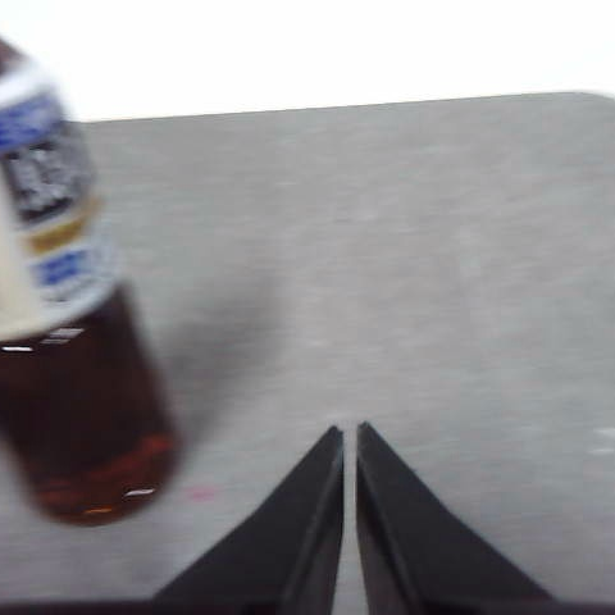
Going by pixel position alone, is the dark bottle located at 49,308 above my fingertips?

Yes.

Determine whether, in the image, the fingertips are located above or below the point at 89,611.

Above.

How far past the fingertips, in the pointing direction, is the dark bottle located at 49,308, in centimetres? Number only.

7.2

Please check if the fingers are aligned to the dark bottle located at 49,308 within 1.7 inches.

No.

